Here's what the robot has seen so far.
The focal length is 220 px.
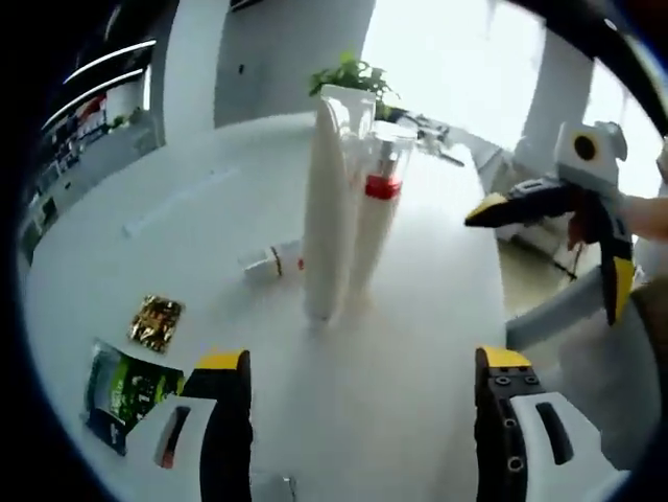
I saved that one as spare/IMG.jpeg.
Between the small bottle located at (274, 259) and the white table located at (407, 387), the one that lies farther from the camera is the small bottle.
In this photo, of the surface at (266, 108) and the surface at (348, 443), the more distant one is the surface at (266, 108).
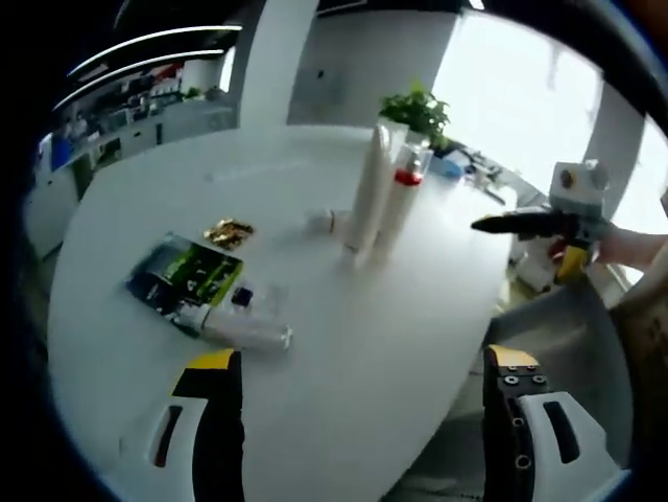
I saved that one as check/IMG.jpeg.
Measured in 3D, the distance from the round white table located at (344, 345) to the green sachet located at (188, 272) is 204 mm.
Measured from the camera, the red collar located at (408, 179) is 248 mm away.
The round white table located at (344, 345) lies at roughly 209 mm from the camera.
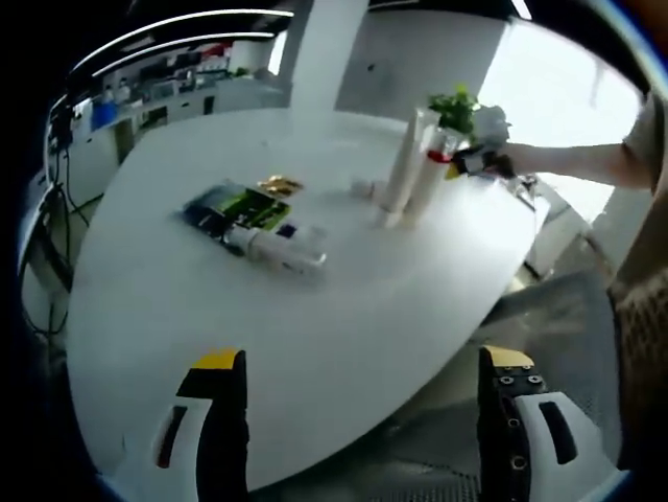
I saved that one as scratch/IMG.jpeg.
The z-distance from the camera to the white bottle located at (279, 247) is 227 mm.
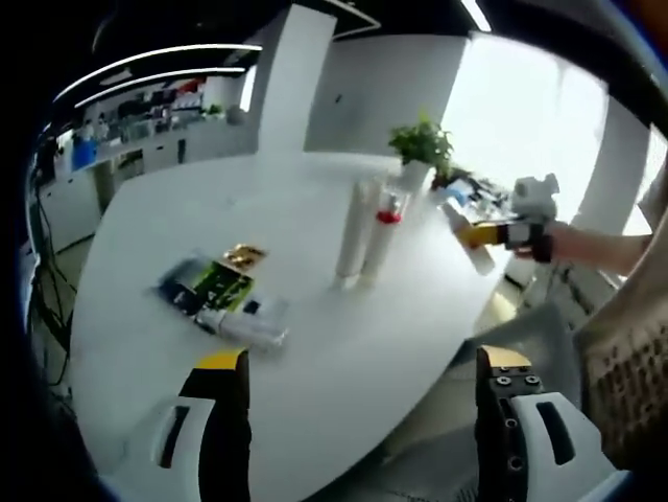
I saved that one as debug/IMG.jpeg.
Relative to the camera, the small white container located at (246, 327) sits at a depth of 234 mm.
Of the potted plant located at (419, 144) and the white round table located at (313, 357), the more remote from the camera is the potted plant.
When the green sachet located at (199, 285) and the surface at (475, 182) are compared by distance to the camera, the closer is the green sachet located at (199, 285).
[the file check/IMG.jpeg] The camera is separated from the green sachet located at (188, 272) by 215 mm.
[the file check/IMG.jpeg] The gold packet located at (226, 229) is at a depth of 292 mm.
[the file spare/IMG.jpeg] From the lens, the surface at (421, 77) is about 1518 mm away.
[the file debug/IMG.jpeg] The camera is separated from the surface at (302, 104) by 2315 mm.
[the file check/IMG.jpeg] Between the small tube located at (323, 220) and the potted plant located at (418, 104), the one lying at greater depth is the potted plant.
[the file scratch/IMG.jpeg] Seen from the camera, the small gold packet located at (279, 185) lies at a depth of 353 mm.
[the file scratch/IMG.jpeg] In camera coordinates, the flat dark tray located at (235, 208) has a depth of 282 mm.
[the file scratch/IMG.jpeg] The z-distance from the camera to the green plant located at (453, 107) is 790 mm.
